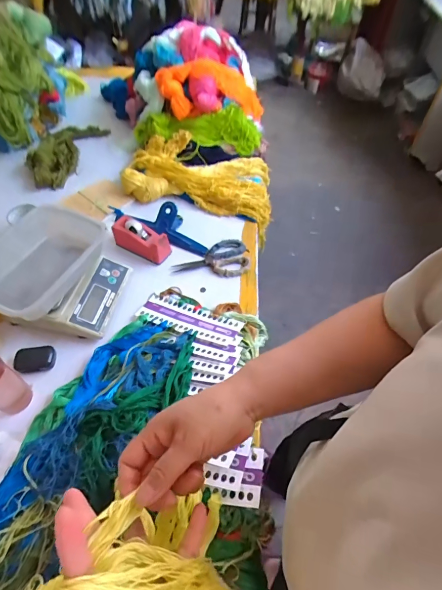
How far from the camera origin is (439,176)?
91.39 inches

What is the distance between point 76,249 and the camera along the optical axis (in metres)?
0.818

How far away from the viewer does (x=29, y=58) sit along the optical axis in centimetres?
108.9

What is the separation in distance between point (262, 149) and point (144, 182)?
17.56 inches

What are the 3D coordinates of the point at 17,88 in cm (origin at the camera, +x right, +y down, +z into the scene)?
(-66.4, -67.6, 112.2)

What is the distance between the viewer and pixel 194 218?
1057 millimetres

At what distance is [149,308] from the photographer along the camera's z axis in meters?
0.808

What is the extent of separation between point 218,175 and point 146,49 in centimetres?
54.1

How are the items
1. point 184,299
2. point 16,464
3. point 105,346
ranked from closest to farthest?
point 16,464 → point 105,346 → point 184,299

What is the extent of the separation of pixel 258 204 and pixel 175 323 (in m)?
0.475

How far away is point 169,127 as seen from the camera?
3.723 ft

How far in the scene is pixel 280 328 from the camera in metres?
1.605

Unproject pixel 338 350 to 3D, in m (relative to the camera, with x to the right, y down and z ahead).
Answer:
(0.114, 0.054, 0.334)

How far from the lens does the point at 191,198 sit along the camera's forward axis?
1.037 metres

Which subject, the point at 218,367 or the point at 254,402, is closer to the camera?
the point at 254,402

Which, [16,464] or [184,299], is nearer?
[16,464]

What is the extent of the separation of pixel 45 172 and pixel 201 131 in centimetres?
51.6

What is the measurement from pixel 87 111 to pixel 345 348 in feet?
5.159

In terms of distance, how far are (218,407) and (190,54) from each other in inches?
49.18

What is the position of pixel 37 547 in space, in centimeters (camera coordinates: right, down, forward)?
(-27.1, 37.3, 50.6)

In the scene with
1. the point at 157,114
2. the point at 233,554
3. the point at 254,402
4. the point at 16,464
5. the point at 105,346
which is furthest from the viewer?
the point at 157,114

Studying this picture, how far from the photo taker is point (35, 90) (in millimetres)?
1177

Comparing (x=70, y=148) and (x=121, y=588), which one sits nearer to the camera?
(x=121, y=588)
